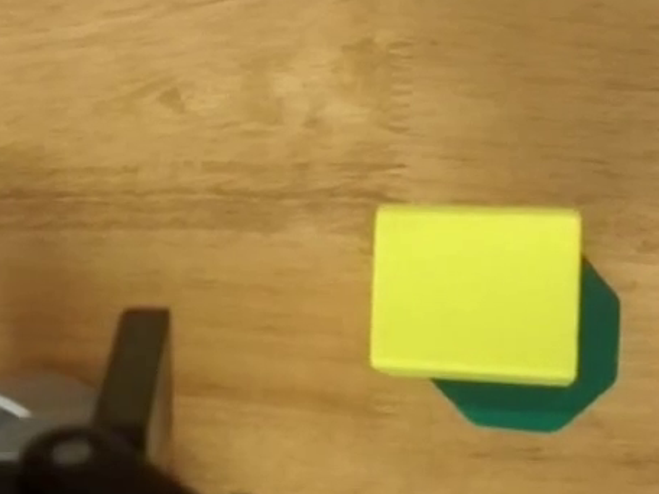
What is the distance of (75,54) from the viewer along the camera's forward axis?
30.0 cm

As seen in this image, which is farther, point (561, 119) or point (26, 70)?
point (26, 70)

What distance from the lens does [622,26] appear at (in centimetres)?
27.7

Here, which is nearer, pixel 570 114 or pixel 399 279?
pixel 399 279

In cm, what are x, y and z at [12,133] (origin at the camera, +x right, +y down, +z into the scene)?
(-9.3, -3.3, 30.4)

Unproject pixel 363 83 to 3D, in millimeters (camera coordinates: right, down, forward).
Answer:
(9, -45, 288)

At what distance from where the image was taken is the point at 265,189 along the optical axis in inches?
11.56

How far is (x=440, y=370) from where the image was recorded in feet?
0.595

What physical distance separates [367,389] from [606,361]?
99 millimetres

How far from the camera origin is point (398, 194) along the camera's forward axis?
288 millimetres

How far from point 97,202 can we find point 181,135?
0.104ft

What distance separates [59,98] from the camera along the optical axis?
301 mm

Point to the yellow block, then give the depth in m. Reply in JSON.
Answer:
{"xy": [473, 292], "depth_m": 0.179}

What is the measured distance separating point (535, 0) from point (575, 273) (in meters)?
0.125

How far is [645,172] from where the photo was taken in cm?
27.8

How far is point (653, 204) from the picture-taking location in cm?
27.8

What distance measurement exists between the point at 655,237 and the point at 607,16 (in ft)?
0.191

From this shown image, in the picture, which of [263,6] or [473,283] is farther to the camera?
[263,6]
